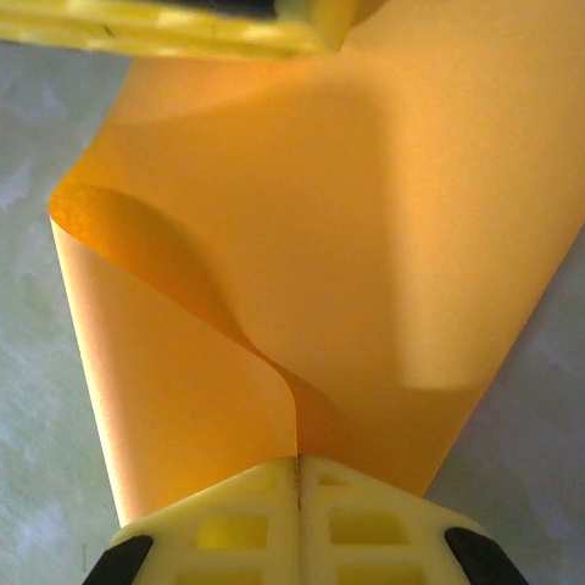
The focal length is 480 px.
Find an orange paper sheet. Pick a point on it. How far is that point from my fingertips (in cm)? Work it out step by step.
Where the fingertips would meet: pixel (297, 479), depth ≈ 9.3 cm
Orange paper sheet: pixel (311, 249), depth ≈ 9.4 cm
Ahead = object depth − fingertip depth = 9.4 − 9.3 = 0.1 cm
Right of the fingertips ≈ 0.3 cm
Down from the fingertips ≈ -4.5 cm
Total distance = √(ahead² + right² + down²) = √(0.1² + 0.3² + (-4.5)²) = 4.5 cm
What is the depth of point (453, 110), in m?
0.085
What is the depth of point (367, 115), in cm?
9.0
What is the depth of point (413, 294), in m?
0.088
